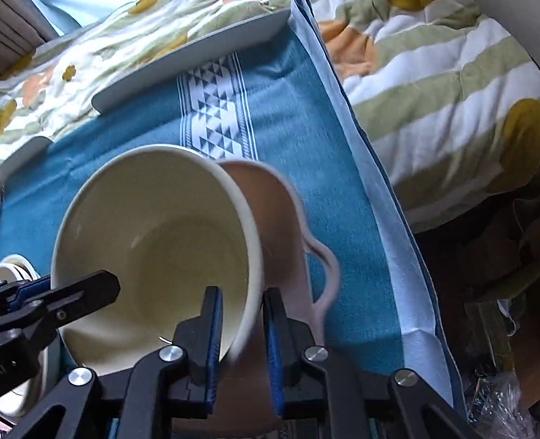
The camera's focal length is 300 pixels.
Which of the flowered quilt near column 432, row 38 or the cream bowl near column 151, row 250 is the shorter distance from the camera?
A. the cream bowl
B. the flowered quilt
A. the cream bowl
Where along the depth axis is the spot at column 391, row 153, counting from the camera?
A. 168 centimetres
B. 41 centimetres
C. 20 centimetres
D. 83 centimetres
B. 41 centimetres
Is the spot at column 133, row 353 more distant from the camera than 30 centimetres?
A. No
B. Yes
A. No
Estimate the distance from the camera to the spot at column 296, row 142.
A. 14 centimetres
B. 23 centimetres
B. 23 centimetres
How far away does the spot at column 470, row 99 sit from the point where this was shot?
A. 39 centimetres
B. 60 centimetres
A. 39 centimetres
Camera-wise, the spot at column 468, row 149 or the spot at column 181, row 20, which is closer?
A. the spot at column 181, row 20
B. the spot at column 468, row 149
B. the spot at column 468, row 149
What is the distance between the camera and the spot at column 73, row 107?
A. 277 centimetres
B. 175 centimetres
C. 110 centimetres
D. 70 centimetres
D. 70 centimetres
